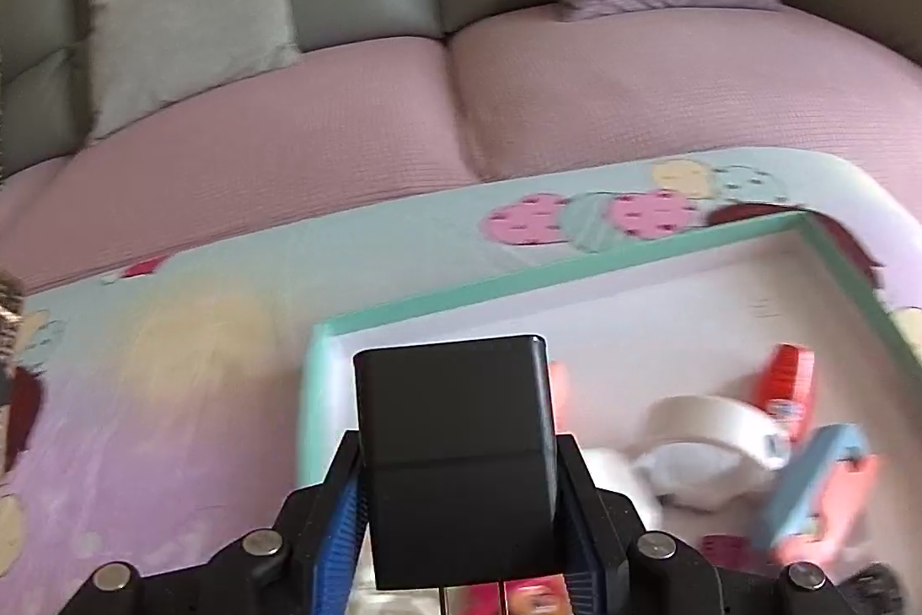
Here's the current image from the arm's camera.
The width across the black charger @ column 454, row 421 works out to 1.5 inches.
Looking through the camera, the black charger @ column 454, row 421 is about 4.0 inches away.
